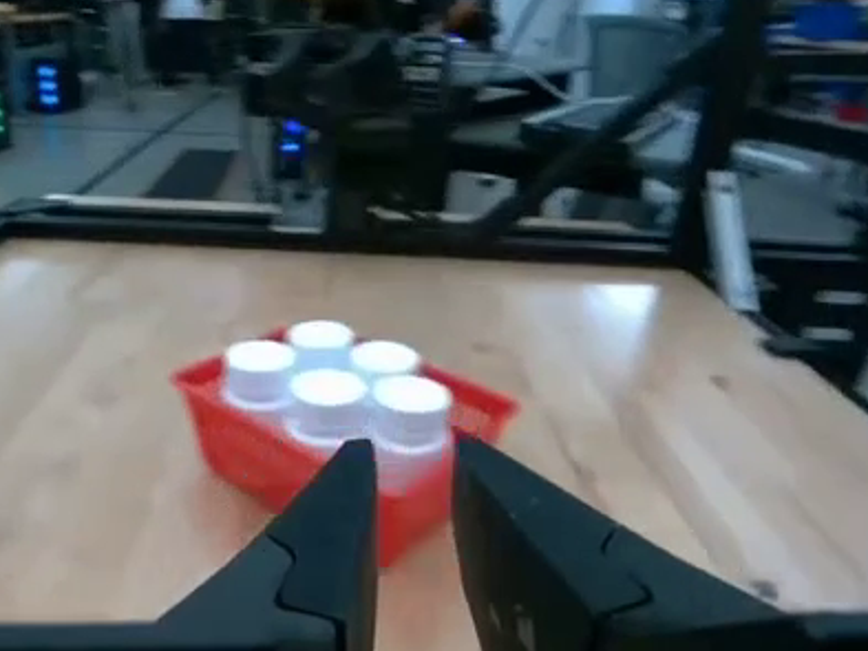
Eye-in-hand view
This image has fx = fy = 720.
The width across the white cap @ <259, 360> works out to 3.3 centimeters.
Seen from the camera, the pill bottle @ <323, 338> lies at a depth of 39.0 centimeters.
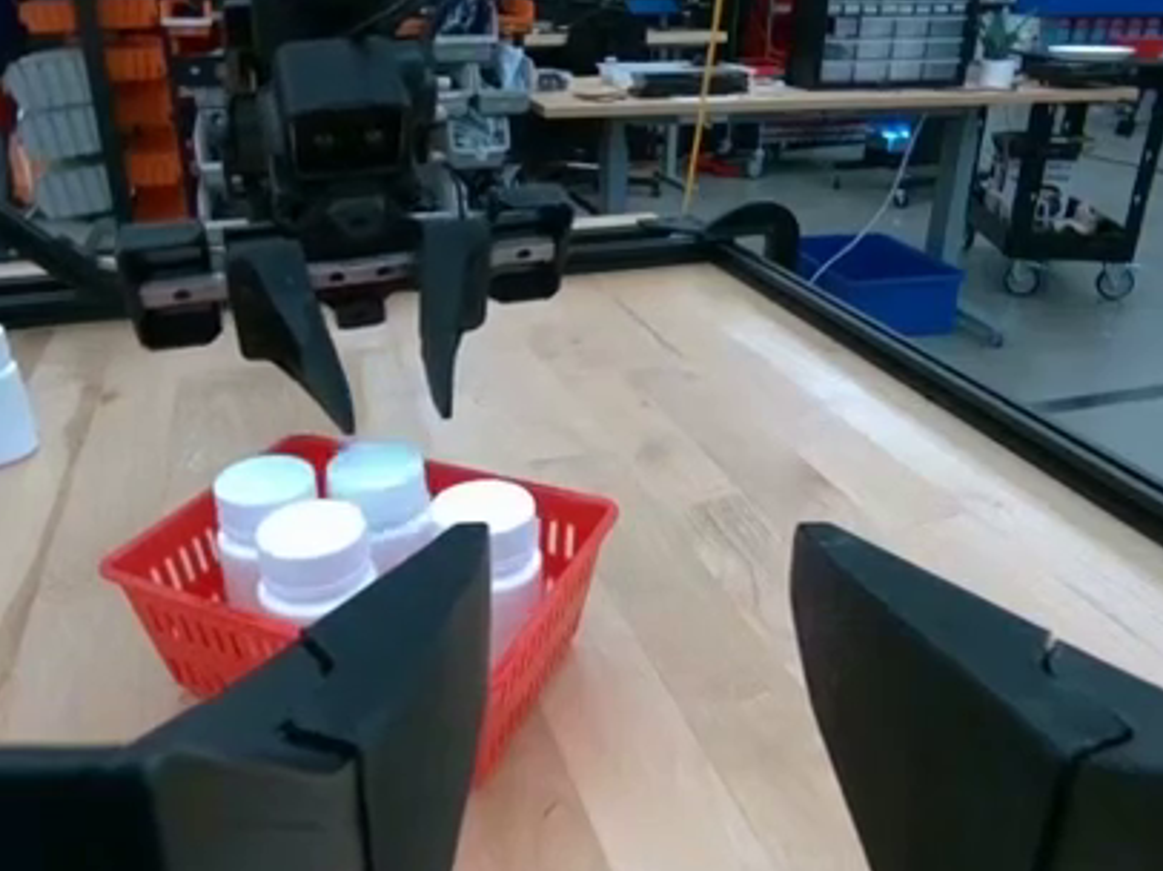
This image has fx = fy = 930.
Seen from the camera, the red basket @ <216, 640> lies at a depth of 30.2 centimeters.
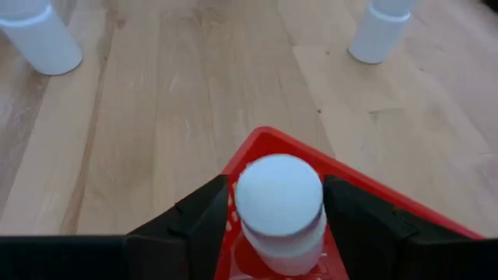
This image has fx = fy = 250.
Seen from the camera, the bottle @ <381, 26> lies at a depth of 22.9 centimeters.
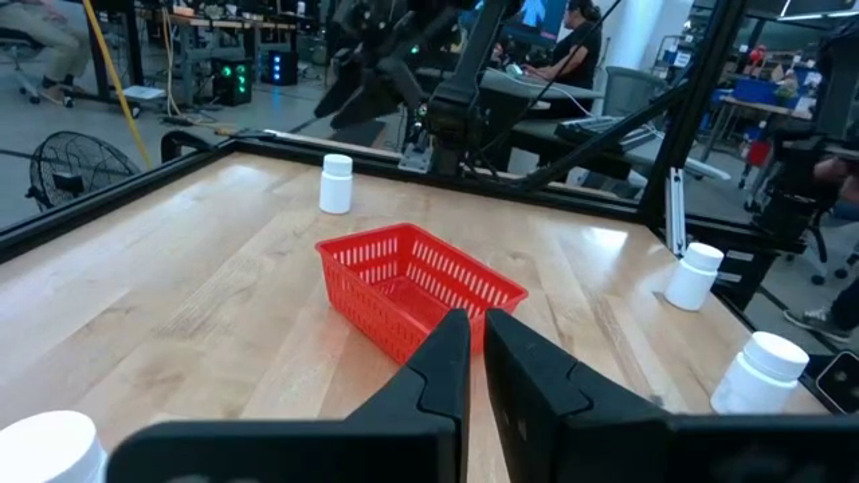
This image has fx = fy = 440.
Seen from the camera, the bottle @ <693, 279> lies at a depth of 48.3 centimeters.
